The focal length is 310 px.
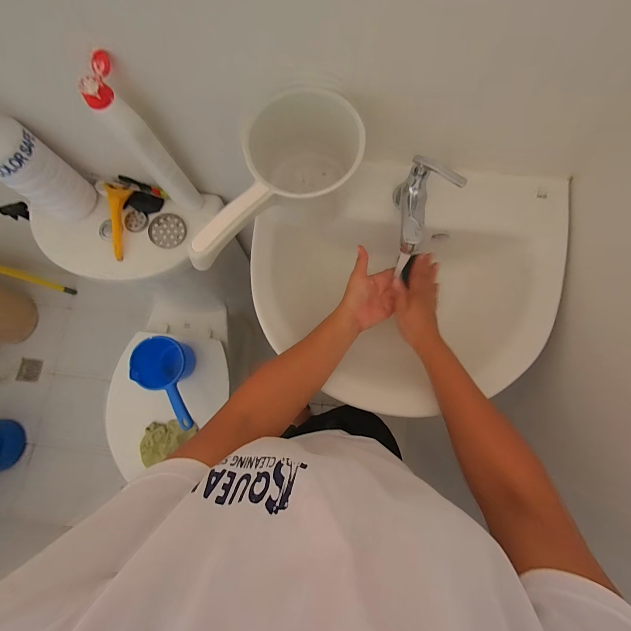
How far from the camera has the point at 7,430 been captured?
1.233 metres

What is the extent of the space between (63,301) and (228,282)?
0.995 metres

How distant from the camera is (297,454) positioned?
10.33 inches

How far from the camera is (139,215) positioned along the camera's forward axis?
24.13 inches

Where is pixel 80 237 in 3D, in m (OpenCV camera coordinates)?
(-0.493, -0.164, 0.649)

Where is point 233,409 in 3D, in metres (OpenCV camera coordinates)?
(-0.091, 0.104, 0.338)

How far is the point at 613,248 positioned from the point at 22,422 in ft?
6.456

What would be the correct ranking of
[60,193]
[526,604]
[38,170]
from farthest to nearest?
[60,193], [38,170], [526,604]

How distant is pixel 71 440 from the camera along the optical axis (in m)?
1.365

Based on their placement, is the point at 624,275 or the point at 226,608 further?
the point at 624,275

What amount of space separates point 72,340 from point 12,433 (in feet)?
1.377

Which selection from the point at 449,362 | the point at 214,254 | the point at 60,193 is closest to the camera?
the point at 214,254

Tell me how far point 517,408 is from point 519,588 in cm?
42.7

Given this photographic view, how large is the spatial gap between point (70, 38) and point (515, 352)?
26.88 inches

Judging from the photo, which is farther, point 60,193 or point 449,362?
point 60,193

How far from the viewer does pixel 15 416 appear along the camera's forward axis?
1306mm

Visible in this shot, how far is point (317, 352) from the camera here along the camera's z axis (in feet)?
1.321

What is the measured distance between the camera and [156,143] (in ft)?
1.541

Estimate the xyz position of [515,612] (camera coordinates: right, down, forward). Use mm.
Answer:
(114, 169, 171)

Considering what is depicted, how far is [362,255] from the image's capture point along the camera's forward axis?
464mm

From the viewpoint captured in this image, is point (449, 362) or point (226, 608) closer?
point (226, 608)

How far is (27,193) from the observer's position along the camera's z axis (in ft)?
1.760

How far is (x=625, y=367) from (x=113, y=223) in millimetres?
859
